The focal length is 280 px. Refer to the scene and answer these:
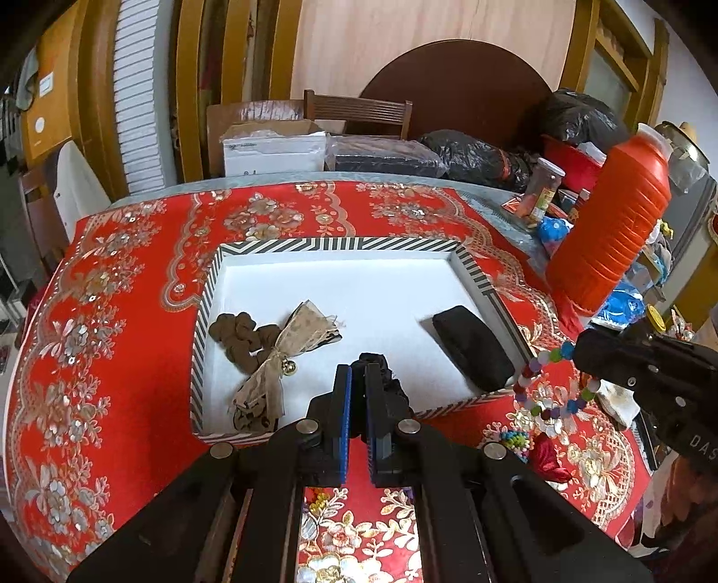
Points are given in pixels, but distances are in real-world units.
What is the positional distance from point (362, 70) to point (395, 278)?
999mm

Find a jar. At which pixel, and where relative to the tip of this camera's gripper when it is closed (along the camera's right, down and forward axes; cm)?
[543, 189], offset (40.1, -27.9, 33.7)

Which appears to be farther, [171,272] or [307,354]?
[171,272]

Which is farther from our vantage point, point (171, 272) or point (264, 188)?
point (264, 188)

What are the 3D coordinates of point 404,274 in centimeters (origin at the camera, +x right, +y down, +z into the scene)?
(6.0, -3.5, 36.0)

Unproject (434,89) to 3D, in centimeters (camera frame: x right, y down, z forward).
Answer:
(31.5, -89.1, 87.5)

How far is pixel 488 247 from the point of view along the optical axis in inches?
18.04

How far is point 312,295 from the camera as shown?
0.312 m

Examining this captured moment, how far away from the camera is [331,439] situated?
76mm

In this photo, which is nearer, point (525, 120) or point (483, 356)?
point (483, 356)

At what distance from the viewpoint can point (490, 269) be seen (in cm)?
40.9

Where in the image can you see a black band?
(471, 352)

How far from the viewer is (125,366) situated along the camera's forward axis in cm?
20.7

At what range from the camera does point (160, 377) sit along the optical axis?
212 mm

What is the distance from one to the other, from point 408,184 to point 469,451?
587mm

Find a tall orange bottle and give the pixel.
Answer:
[615,224]

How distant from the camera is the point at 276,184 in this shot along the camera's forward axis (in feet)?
1.599

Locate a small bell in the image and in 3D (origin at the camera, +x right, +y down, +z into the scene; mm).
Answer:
[289,367], at (-63, 59, 237)

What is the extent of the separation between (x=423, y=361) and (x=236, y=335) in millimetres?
186

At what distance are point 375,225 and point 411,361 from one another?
0.254 metres

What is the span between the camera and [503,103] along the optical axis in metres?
0.929
